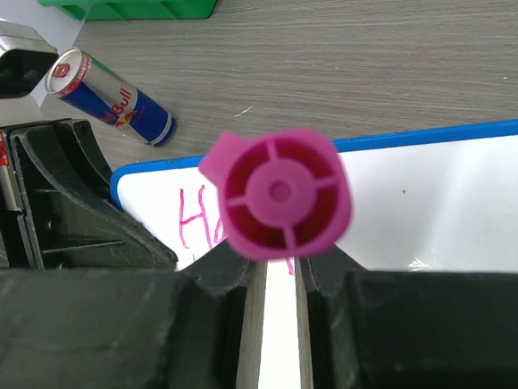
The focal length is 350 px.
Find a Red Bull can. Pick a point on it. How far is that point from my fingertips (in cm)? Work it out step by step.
Where the fingertips would meet: pixel (280, 216), depth ≈ 14.9 cm
Red Bull can: pixel (78, 80), depth ≈ 32.3 cm
Ahead = object depth - fingertip depth = 32.3 - 14.9 = 17.4 cm
Right of the fingertips ≈ -19.2 cm
Down from the fingertips ≈ -10.5 cm
Straight-line distance = sqrt(ahead^2 + right^2 + down^2) = sqrt(17.4^2 + (-19.2)^2 + (-10.5)^2) = 28.0 cm
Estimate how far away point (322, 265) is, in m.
0.086
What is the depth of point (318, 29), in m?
0.388
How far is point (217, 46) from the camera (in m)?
0.449
